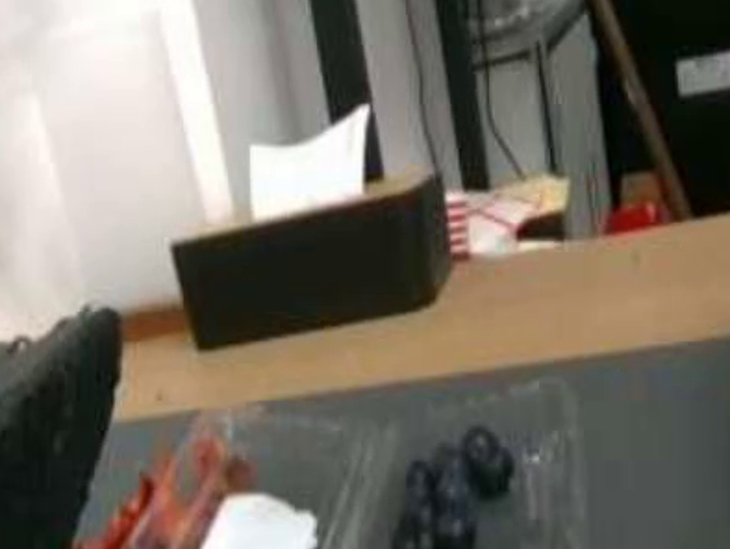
Q1. How far is the point at <528, 219> from where the picture was taken? No need to be exact. Don't use digits.
A1. One hundred thirty centimetres.

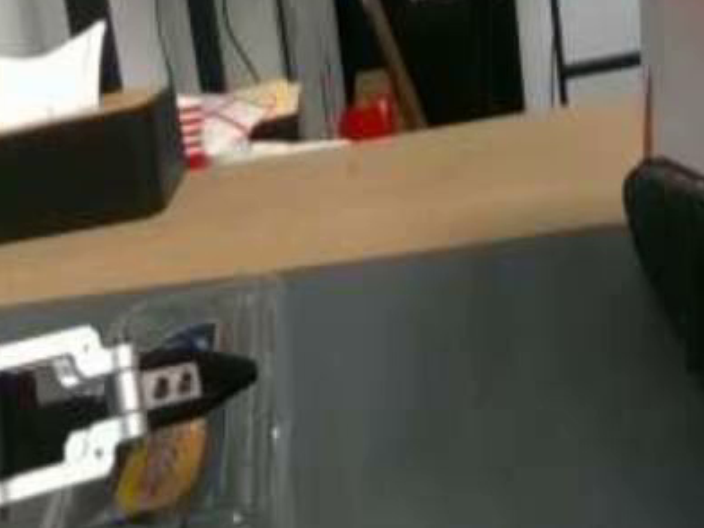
Q2. How far is the point at <629, 496> from where the picture was taken? No need to be exact. Don't use digits.
A2. Thirty-eight centimetres.

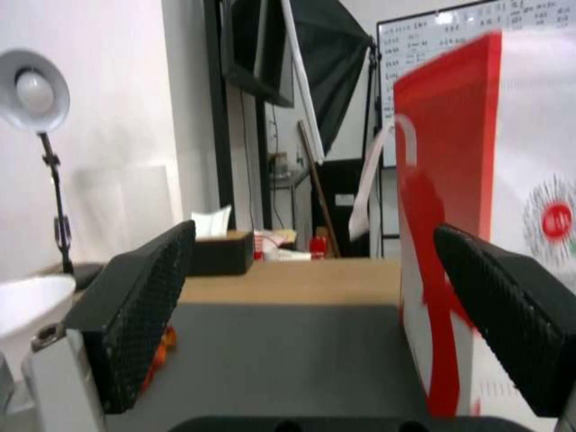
Q3. How far is the point at <123, 164> from where the picture was taken? No need to be exact. Don't use digits.
A3. Eighty-nine centimetres.

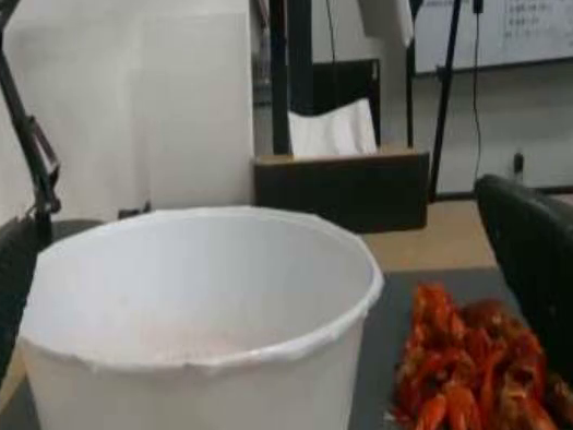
Q4. How far is the point at <111, 20> from where the picture was taken? No need to be exact. Don't use digits.
A4. Seventy-four centimetres.

